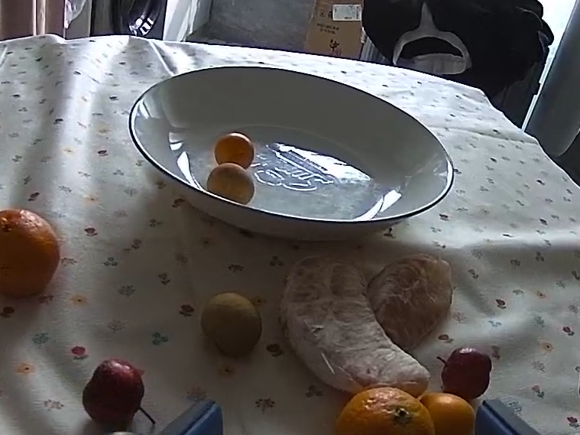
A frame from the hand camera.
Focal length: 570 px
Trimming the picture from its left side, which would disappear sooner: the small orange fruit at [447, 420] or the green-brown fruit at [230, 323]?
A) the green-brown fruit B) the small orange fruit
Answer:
A
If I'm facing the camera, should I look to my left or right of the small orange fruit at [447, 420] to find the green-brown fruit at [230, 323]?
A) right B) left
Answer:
A
